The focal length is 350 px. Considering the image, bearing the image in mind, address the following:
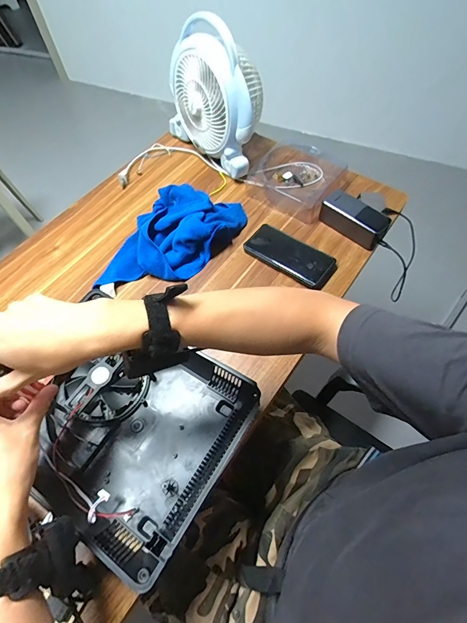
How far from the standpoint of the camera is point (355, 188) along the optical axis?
2.612ft

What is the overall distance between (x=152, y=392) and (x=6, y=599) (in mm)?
277

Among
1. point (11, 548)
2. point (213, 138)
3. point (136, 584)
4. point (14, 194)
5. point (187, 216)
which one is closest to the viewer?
point (11, 548)

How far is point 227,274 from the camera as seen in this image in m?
0.66

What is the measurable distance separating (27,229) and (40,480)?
1.35 meters

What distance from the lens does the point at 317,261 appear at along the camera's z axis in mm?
646

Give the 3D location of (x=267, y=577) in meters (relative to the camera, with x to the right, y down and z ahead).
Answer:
(0.051, 0.398, 0.523)

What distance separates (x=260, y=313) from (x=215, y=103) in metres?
0.57

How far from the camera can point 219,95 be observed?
0.71 m

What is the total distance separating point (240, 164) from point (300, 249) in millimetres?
261

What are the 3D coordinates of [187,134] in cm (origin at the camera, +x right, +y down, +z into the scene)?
(-11.3, -42.9, 85.0)

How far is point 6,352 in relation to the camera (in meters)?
0.32

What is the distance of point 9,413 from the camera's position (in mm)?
410

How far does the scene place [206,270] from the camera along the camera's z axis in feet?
2.21

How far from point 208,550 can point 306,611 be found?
27.4 centimetres

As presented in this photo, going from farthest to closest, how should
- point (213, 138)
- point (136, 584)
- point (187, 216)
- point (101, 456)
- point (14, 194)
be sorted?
point (14, 194) > point (213, 138) > point (187, 216) > point (101, 456) > point (136, 584)

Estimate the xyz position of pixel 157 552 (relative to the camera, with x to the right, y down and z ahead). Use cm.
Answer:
(-8.9, 28.2, 40.9)

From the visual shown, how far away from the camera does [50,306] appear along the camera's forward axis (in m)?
0.34

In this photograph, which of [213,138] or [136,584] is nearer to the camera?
[136,584]

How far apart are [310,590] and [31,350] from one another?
1.251 feet

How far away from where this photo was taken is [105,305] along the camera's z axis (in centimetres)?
33.7

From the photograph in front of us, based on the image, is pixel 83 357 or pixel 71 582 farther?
pixel 71 582

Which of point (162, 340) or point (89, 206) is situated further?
point (89, 206)
